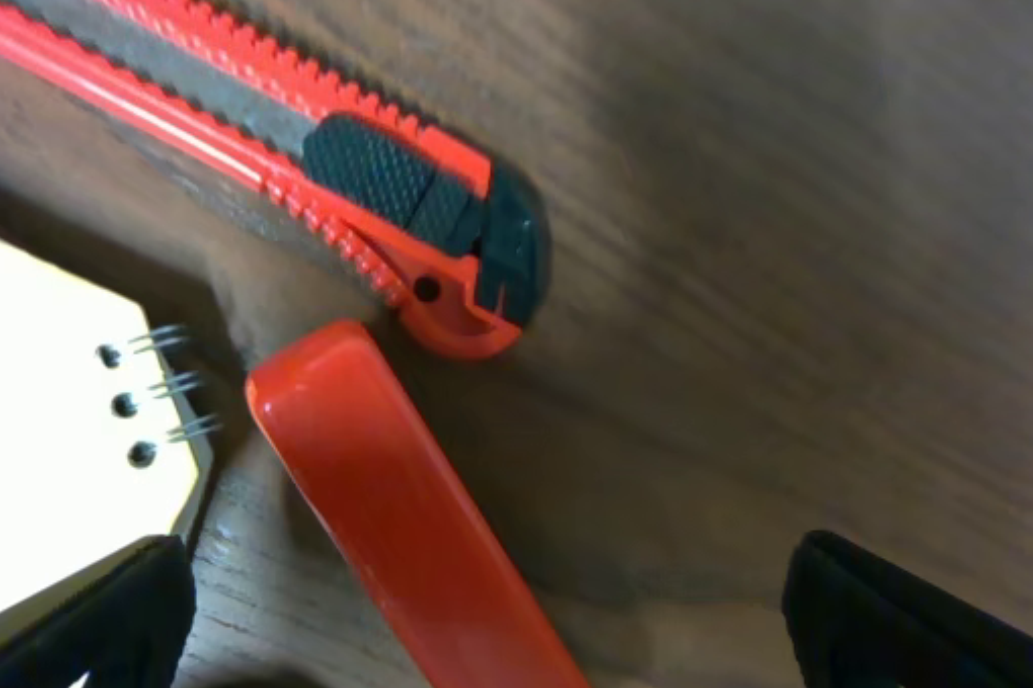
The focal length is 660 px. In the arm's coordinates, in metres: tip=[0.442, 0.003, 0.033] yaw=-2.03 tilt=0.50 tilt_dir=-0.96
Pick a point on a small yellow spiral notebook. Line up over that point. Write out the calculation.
Small yellow spiral notebook: at (29, 456)
Going straight down, the gripper lands at: (471, 568)
Error right in the picture ≈ -0.067 m
Error up in the picture ≈ 0.017 m
Picture right, in the arm's axes = (cos(yaw), sin(yaw)) = (cos(-2.03), sin(-2.03)) = (-0.443, -0.896)
Picture up, in the arm's axes = (-sin(yaw), cos(yaw)) = (0.896, -0.443)
Move = error right × picture right + error up × picture up = -0.067 × (-0.443, -0.896) + 0.017 × (0.896, -0.443) = (0.045, 0.053) m
New position = tip + move = (0.442, 0.003) + (0.045, 0.053) = (0.487, 0.056) m
Length of the move = √(0.045² + 0.053²) = 0.070 m
Already lined up (within 0.02 m)? 0.070 ≥ 0.02, so no
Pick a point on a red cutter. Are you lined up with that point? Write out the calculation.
Red cutter: at (420, 207)
Going straight down, the gripper lands at: (471, 568)
Error right in the picture ≈ -0.004 m
Error up in the picture ≈ 0.060 m
Picture right, in the arm's axes = (cos(yaw), sin(yaw)) = (cos(-2.03), sin(-2.03)) = (-0.443, -0.896)
Picture up, in the arm's axes = (-sin(yaw), cos(yaw)) = (0.896, -0.443)
Move = error right × picture right + error up × picture up = -0.004 × (-0.443, -0.896) + 0.060 × (0.896, -0.443) = (0.056, -0.023) m
New position = tip + move = (0.442, 0.003) + (0.056, -0.023) = (0.498, -0.020) m
Length of the move = √(0.056² + (-0.023)²) = 0.061 m
Lined up (within 0.02 m)? 0.061 ≥ 0.02, so no
